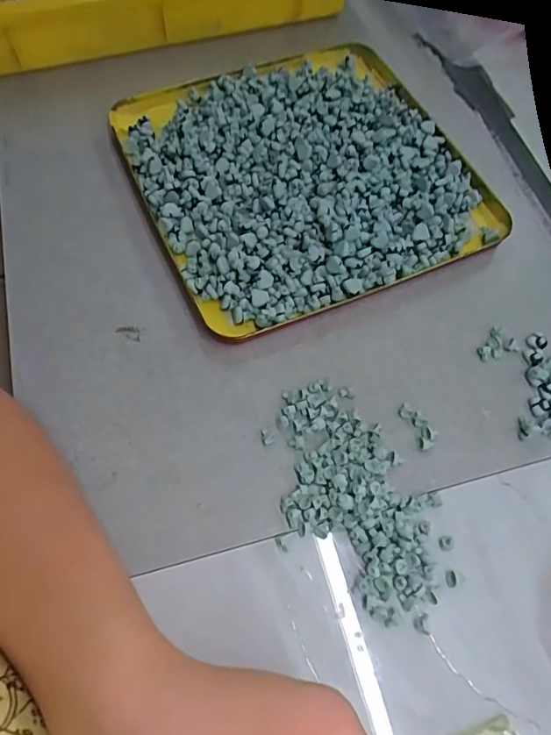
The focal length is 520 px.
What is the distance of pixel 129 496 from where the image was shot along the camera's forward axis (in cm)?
29.6

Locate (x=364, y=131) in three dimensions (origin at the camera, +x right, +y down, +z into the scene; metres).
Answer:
(0.068, -0.182, 0.398)

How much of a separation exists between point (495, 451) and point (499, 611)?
89 millimetres

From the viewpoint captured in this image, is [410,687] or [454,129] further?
[454,129]

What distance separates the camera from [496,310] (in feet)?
1.17

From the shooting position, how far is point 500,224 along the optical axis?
38.0 centimetres

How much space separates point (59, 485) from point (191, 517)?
8.0cm

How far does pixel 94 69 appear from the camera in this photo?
448mm

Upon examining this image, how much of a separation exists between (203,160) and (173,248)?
73 millimetres

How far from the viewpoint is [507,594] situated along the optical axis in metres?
0.28

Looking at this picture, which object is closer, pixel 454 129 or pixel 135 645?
pixel 135 645

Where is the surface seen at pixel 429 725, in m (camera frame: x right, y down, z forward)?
(0.076, 0.177, 0.256)

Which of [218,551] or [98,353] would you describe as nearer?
[218,551]

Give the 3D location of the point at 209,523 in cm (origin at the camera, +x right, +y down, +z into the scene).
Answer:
(-3.7, 8.8, 29.1)

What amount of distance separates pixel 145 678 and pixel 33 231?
330 millimetres

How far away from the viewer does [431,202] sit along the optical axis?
375 mm

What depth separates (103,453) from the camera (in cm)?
30.6

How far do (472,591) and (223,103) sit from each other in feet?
1.26

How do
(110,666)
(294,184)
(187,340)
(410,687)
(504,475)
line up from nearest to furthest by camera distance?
(110,666)
(410,687)
(504,475)
(187,340)
(294,184)

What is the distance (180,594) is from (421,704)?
0.13 meters

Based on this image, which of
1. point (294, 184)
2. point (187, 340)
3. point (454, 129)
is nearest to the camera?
point (187, 340)

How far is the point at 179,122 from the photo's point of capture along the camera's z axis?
1.303 feet

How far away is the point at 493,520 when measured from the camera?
11.80 inches
